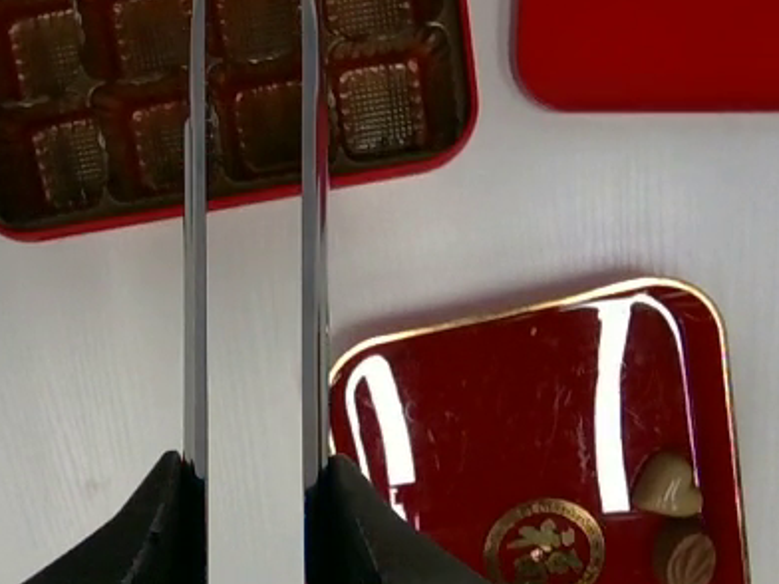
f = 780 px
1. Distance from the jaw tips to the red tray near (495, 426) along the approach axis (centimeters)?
12 cm
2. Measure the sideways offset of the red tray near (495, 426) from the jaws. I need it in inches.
4 in to the right
